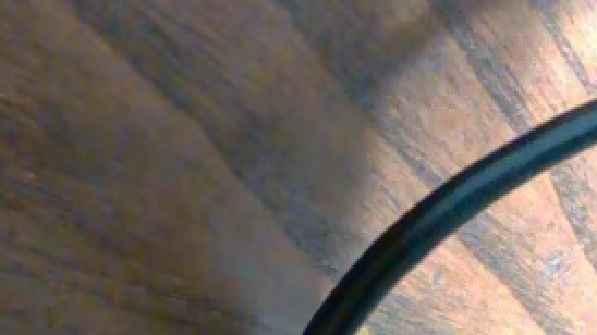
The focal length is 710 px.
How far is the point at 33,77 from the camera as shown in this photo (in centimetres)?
6.0

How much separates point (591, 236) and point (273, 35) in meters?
0.083

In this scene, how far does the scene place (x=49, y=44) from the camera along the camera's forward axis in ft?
0.197

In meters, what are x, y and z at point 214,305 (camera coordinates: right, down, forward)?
(-0.010, 0.017, 0.084)

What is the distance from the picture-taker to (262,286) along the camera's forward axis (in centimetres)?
8.6

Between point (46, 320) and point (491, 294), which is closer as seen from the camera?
point (46, 320)

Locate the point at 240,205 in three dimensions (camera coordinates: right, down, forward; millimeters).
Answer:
(-7, 4, 79)

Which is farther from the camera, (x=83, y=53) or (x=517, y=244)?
(x=517, y=244)

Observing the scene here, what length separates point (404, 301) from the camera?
0.104m

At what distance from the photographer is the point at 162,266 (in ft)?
0.251

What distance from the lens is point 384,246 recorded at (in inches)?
3.32

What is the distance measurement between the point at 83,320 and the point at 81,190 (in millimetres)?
16

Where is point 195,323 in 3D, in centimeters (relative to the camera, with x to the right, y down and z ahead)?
(-1.2, 1.9, 8.3)

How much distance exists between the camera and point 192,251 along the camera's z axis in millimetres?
78

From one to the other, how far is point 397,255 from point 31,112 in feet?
0.146

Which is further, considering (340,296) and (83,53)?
(340,296)

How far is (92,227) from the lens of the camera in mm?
70

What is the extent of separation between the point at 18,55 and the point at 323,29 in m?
0.032

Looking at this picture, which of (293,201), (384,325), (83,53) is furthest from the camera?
(384,325)

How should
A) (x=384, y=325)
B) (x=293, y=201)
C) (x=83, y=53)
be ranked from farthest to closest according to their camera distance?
1. (x=384, y=325)
2. (x=293, y=201)
3. (x=83, y=53)

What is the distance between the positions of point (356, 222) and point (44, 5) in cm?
4.8

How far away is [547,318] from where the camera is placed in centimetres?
13.3
